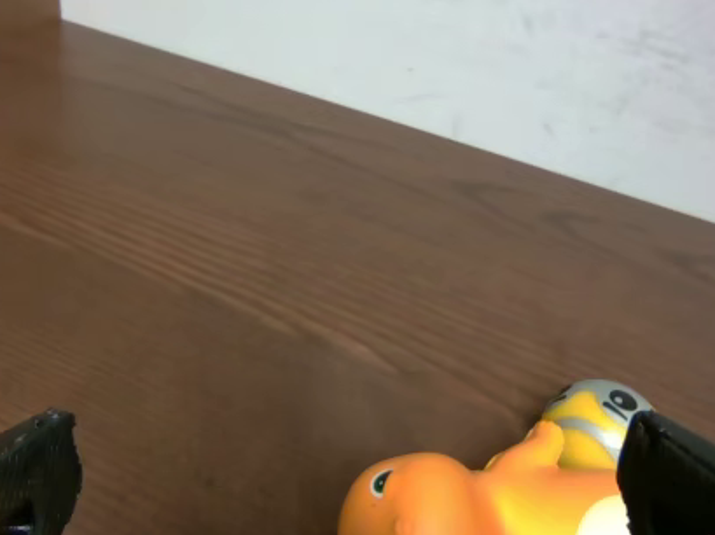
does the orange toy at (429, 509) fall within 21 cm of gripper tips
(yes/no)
yes
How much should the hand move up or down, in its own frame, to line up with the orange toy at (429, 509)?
down by 9.7 cm
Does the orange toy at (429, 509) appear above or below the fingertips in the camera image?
below
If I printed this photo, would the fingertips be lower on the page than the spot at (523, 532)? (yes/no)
no
